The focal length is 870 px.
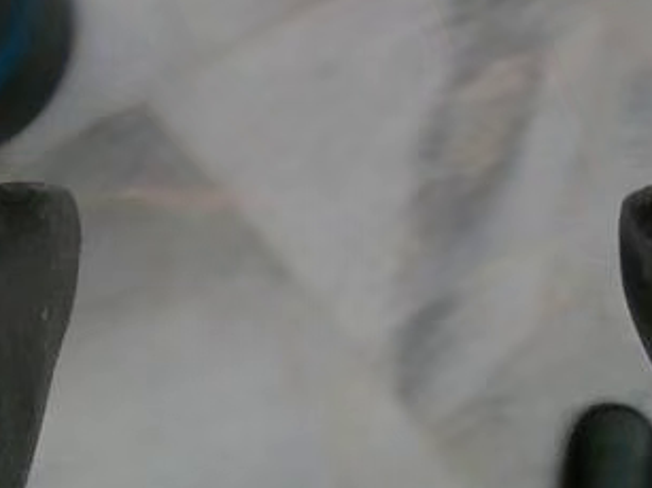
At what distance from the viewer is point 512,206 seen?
0.67 meters

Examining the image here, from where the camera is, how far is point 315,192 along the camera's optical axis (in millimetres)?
689

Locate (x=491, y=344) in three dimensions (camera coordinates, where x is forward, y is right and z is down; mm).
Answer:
(663, 122, 74)

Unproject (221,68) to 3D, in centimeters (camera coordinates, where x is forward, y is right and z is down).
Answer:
(70.9, -8.7, -14.5)

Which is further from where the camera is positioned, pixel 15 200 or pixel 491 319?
pixel 491 319

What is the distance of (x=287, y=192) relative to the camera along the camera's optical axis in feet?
2.27

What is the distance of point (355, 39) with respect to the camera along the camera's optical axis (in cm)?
69.5

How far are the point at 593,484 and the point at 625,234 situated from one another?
0.56m

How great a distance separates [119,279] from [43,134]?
14.3 cm

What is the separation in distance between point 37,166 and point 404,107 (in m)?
0.32

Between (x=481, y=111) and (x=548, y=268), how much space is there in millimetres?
130

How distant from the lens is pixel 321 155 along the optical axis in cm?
68.9

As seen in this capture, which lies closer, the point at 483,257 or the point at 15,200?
the point at 15,200

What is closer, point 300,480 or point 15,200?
point 15,200

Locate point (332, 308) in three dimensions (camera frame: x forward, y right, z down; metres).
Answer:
(0.682, 0.004, 0.050)

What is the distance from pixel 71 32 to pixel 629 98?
455mm

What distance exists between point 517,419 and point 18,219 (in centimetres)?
61.4

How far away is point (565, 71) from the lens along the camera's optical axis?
0.67 metres

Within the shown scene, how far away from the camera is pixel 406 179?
0.68m

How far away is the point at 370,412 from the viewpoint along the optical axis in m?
0.67

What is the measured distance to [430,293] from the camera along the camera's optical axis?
0.67 meters
